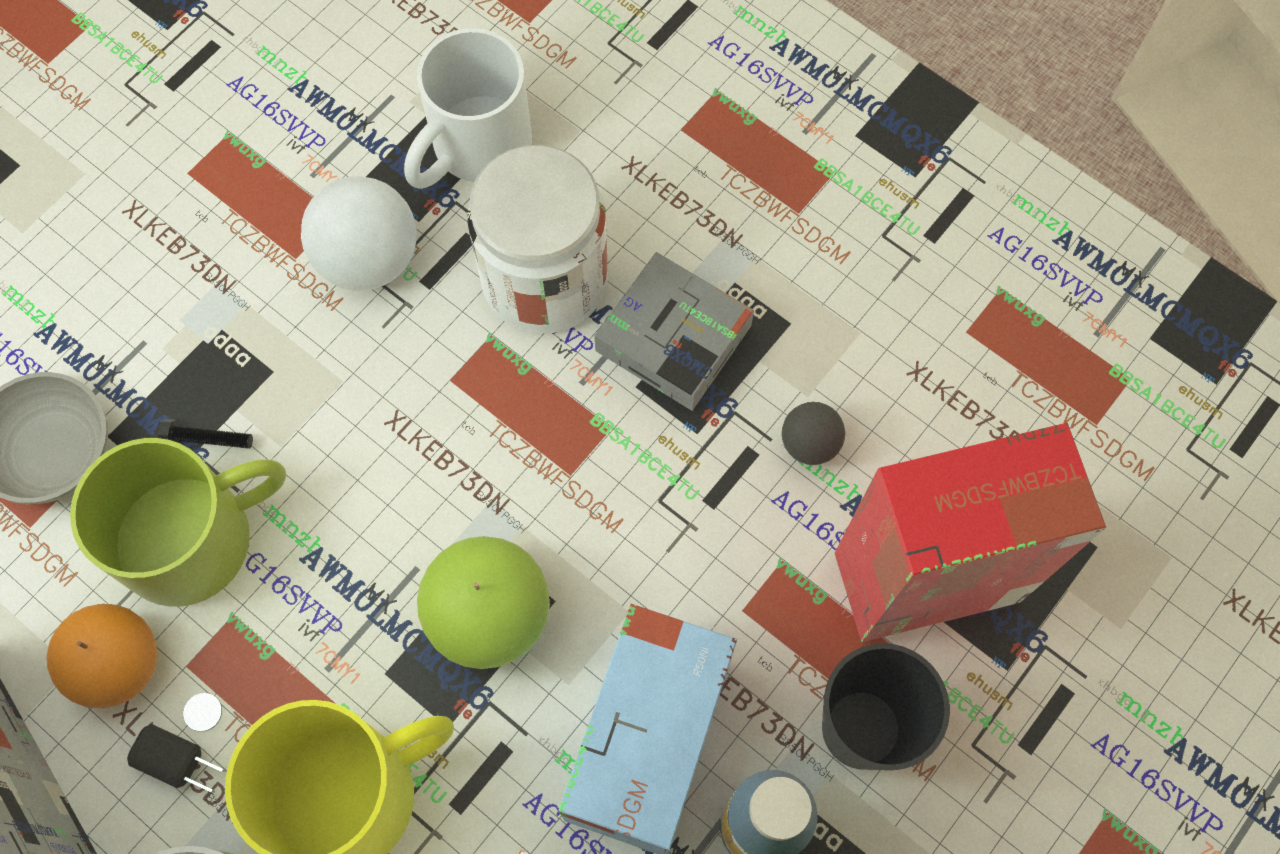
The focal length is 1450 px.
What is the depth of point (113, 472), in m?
0.86
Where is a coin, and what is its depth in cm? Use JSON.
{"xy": [202, 712], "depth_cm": 87.0}
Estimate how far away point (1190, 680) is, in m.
0.88
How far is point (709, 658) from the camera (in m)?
0.81
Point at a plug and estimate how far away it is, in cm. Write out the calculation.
Location: (166, 757)
Edges: (167, 783), (187, 740)
Apparent span = √((187 - 167)² + (783 - 740)²) = 47 px
Actual span ≈ 2.7 cm
Distance = focal length × actual span / apparent span = 1450 × 2.7 / 47 = 83.3 cm
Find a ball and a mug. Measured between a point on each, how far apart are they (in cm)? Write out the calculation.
Ball: at (813, 433), depth ≈ 89.2 cm
Mug: at (325, 780), depth ≈ 85.5 cm
Difference in the image plane ≈ 35.7 cm
Depth difference = 89.2 - 85.5 = 3.7 cm
Distance = √(difference in the image plane² + depth difference²) = √(35.7² + 3.7²) = 35.9 cm
